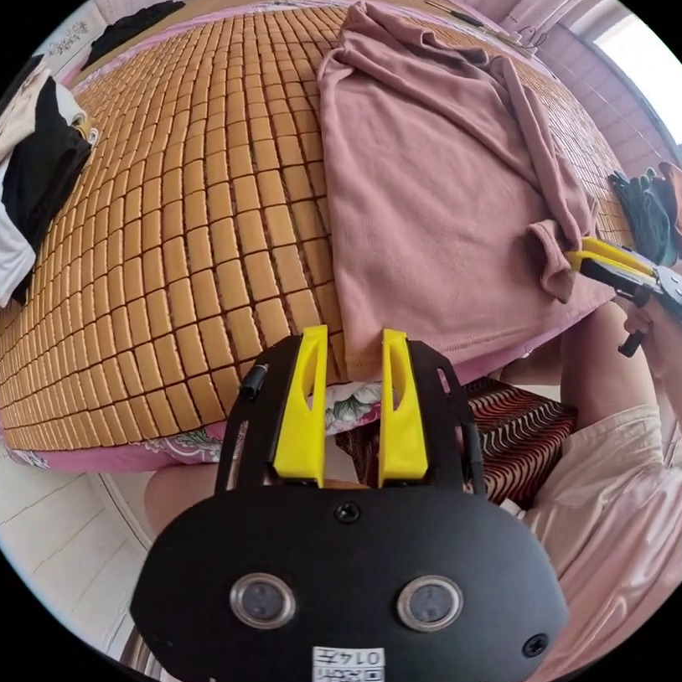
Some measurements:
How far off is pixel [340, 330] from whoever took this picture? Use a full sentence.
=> Along the camera's viewing axis, pixel [340, 330] is 17.9 centimetres out.
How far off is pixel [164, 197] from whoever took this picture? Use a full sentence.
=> Along the camera's viewing axis, pixel [164, 197] is 15.8 centimetres out.
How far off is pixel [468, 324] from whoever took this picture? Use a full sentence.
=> Along the camera's viewing axis, pixel [468, 324] is 18.8 centimetres out.
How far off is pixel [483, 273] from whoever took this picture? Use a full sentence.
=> Along the camera's viewing axis, pixel [483, 273] is 19.0 centimetres out.
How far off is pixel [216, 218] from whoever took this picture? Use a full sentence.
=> Along the camera's viewing axis, pixel [216, 218] is 16.5 centimetres out.
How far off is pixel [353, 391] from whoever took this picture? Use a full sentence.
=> Along the camera's viewing axis, pixel [353, 391] is 18.9 centimetres out.
